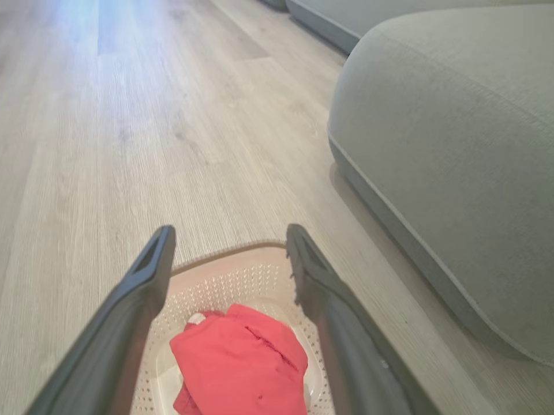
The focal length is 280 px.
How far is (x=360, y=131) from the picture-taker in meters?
0.54

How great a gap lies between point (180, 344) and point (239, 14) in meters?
1.76

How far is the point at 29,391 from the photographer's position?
0.38 meters

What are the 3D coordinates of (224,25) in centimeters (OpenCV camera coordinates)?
(-27.2, -96.0, 142.6)

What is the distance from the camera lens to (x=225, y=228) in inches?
23.96

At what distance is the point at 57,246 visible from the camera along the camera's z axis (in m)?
0.54

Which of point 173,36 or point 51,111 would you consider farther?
point 173,36

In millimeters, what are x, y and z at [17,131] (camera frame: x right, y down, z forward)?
(-815, -239, 769)

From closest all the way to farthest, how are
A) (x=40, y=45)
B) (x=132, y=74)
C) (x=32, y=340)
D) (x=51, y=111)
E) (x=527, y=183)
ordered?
(x=527, y=183)
(x=32, y=340)
(x=51, y=111)
(x=132, y=74)
(x=40, y=45)

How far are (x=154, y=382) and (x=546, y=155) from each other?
0.56 meters

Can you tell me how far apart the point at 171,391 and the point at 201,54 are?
4.075ft

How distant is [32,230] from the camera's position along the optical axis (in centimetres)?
55.8

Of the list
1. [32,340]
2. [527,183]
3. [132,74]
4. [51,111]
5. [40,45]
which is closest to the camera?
[527,183]

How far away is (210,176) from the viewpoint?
706mm

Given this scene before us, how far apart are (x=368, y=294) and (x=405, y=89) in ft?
1.14

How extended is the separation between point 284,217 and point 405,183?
258 millimetres

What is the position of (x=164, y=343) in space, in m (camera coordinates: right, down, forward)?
(-0.177, 0.215, 0.429)

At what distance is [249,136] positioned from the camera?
0.82 meters

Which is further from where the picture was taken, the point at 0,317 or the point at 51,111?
the point at 51,111

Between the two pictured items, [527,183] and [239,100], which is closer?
[527,183]

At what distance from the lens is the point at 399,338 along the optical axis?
1.620 feet

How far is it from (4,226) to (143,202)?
1.036 ft

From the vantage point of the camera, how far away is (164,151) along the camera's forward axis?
2.485ft
